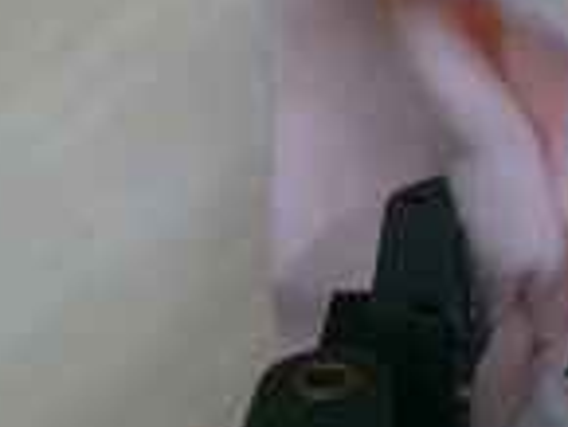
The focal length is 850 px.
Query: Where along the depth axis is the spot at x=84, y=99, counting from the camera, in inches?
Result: About 6.2 inches.
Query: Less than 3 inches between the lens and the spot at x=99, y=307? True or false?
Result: False.
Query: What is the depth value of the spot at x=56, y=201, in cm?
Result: About 15.4 centimeters.
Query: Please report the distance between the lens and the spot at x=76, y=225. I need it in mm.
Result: About 152 millimeters.
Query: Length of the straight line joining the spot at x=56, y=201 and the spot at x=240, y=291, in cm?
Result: About 3.5 centimeters.
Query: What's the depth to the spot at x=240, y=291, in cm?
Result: About 14.5 centimeters.
